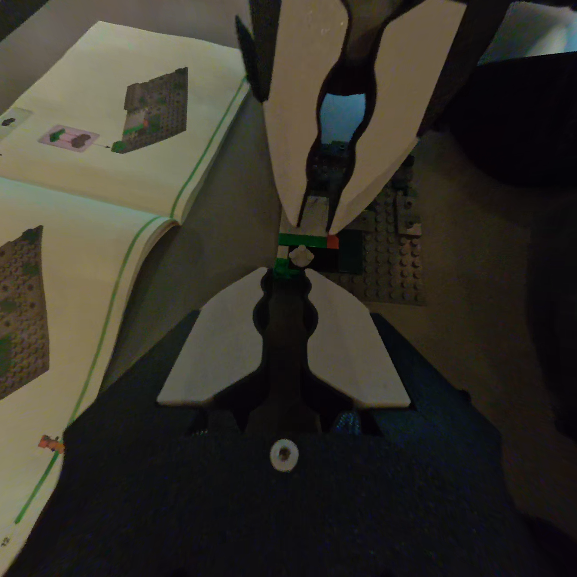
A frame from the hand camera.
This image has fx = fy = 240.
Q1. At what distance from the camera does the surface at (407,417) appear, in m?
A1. around 0.060m

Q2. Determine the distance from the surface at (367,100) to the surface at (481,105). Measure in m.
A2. around 0.165m

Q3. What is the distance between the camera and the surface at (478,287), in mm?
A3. around 160mm

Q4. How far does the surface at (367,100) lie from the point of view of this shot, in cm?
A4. around 11.0cm

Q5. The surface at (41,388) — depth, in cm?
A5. around 13.1cm

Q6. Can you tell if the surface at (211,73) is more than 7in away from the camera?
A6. yes

